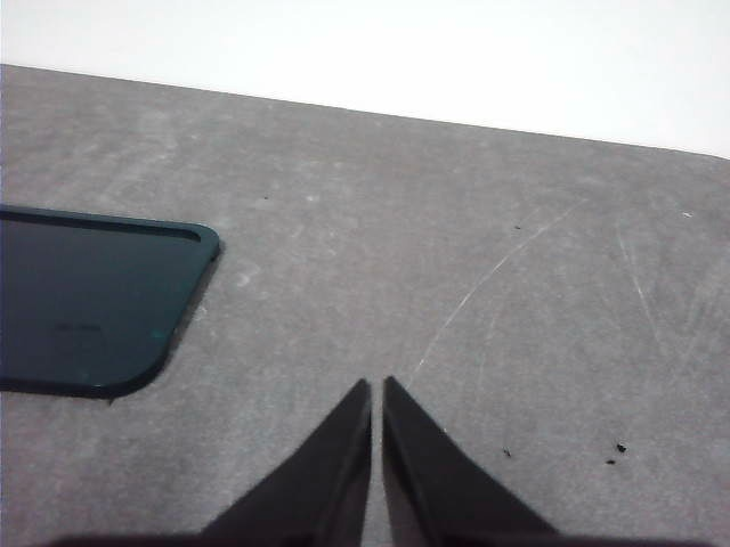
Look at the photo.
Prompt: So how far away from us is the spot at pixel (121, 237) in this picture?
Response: Measured from the camera, the spot at pixel (121, 237) is 36.1cm away.

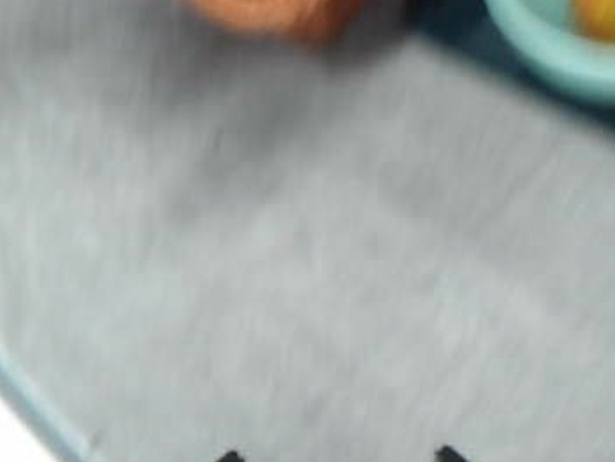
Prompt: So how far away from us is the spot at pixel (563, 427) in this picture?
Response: Measured from the camera, the spot at pixel (563, 427) is 28.7cm away.

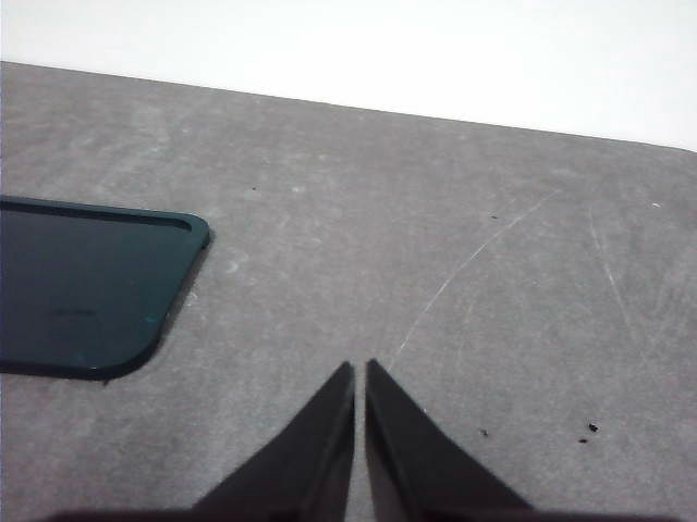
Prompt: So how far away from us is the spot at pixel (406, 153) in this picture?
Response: Measured from the camera, the spot at pixel (406, 153) is 55.9cm away.

